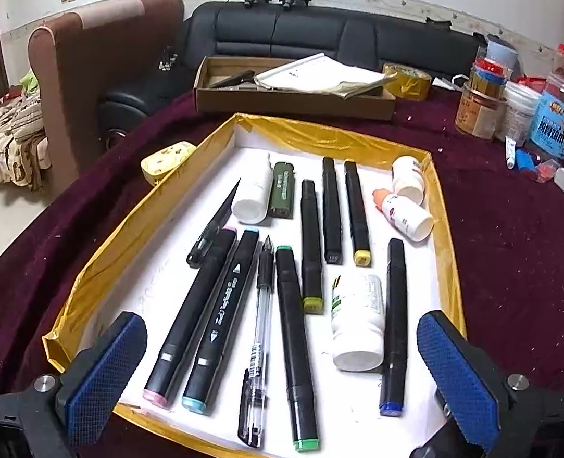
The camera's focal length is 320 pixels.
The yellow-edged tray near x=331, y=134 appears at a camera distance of 0.344m.
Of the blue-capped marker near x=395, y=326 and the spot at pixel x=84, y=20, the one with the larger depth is the spot at pixel x=84, y=20.
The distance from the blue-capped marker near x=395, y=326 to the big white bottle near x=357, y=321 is 0.038m.
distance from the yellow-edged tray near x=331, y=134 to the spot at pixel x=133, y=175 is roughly 0.221m
